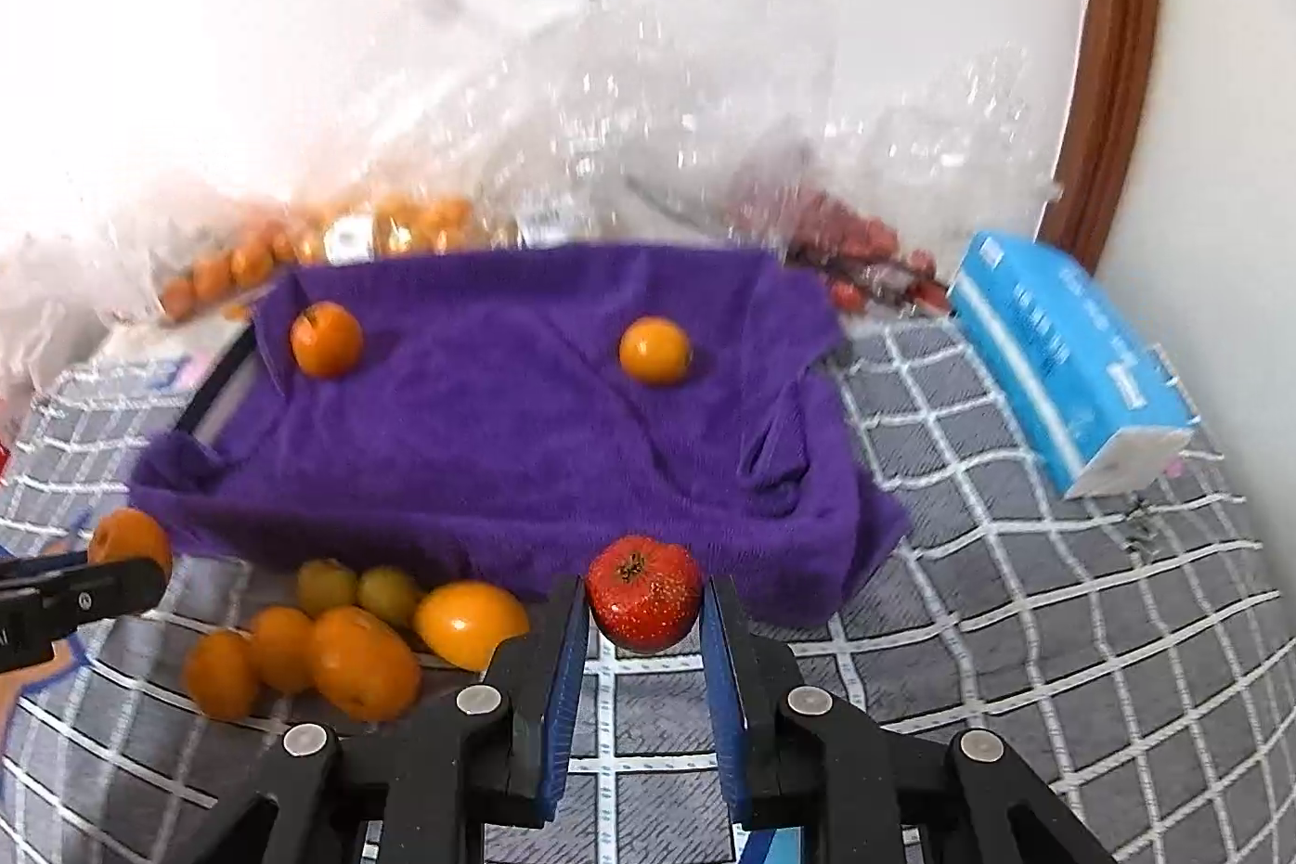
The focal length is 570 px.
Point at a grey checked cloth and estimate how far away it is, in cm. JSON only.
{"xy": [1099, 584], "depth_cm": 18.6}
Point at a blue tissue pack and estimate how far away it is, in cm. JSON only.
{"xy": [1095, 399], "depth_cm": 20.0}
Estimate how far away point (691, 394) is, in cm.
27.7
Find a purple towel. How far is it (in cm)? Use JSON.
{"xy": [491, 441], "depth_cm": 26.0}
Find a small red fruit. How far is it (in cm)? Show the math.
Position in the image: (641, 584)
Edges: (643, 535), (643, 652)
Size in pixels = 652 - 535 = 117 px
Physical size ≈ 2.4 cm
Distance from the camera = focal length * physical size / size in pixels = 570 * 2.4 / 117 = 11.7 cm
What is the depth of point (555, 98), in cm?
32.7
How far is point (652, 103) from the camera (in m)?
0.295
